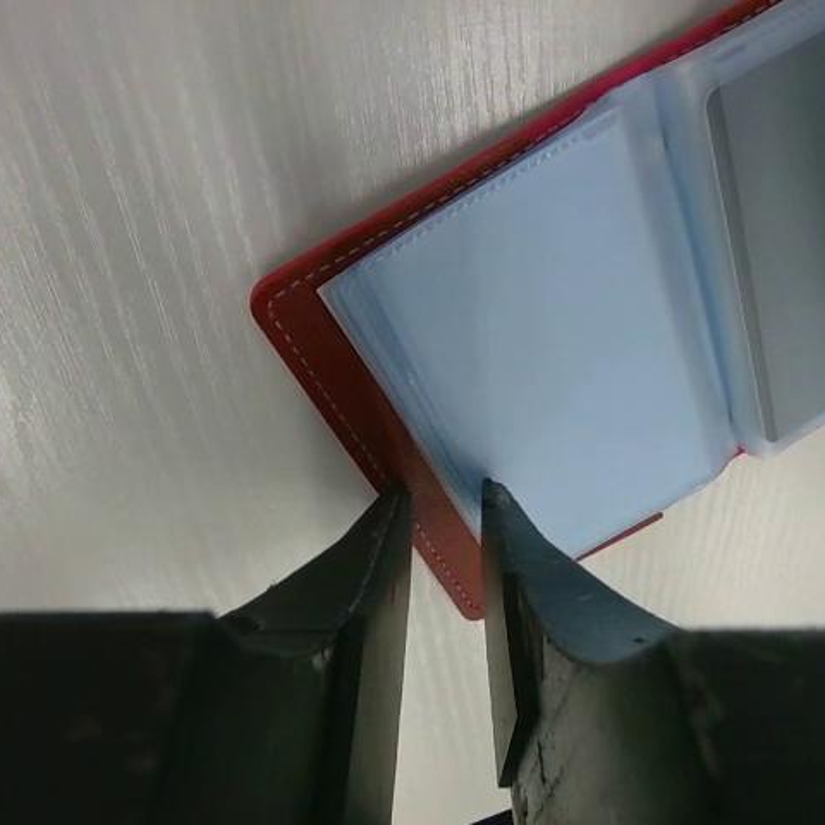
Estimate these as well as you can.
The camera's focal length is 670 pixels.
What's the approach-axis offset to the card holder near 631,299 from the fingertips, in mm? Looks like 24 mm.
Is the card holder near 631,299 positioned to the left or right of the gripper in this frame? Right, no doubt.
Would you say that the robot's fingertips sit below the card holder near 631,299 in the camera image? Yes.
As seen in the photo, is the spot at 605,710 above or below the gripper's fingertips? In the photo, the spot at 605,710 is below the gripper's fingertips.
